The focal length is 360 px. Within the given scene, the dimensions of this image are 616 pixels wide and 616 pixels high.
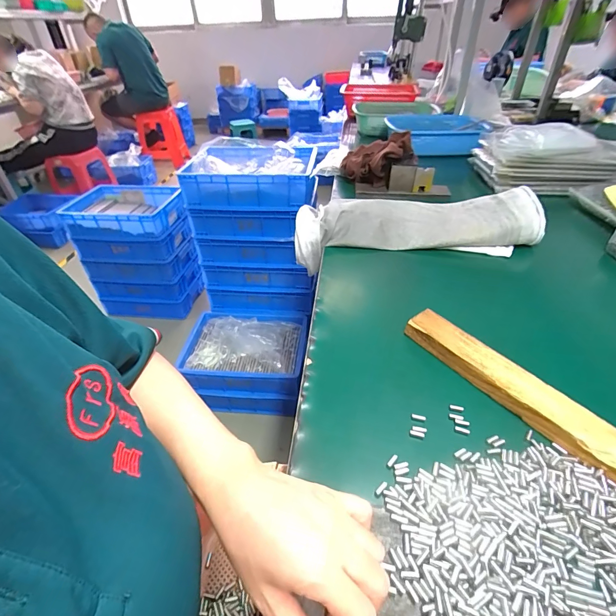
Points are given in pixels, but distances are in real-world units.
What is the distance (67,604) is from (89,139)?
249.2 centimetres

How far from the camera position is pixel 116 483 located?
7.13 inches

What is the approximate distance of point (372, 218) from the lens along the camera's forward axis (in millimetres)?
644

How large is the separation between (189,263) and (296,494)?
1477mm

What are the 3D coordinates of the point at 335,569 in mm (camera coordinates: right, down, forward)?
(16, 152, 207)

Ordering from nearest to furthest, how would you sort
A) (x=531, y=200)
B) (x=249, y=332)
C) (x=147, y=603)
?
(x=147, y=603), (x=531, y=200), (x=249, y=332)

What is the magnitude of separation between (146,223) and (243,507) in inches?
50.16

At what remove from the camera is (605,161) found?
0.734 meters

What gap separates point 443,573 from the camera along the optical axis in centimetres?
24.5

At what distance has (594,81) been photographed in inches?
49.43

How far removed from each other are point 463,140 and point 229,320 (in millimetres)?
900

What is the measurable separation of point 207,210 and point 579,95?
1.386 meters

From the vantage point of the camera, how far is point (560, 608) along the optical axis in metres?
0.230

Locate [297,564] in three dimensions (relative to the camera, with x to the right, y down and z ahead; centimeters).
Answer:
(-0.6, 14.7, 20.3)

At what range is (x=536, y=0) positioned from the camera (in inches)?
75.17

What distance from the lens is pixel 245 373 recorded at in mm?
1090

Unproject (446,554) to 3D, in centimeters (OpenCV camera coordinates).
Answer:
(9.9, 17.7, 25.5)

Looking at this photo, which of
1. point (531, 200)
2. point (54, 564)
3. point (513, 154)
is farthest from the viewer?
point (513, 154)

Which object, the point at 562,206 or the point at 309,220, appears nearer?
the point at 309,220

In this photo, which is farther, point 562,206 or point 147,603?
point 562,206

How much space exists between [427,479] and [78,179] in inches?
96.20

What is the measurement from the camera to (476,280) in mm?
622

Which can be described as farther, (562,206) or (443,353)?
(562,206)
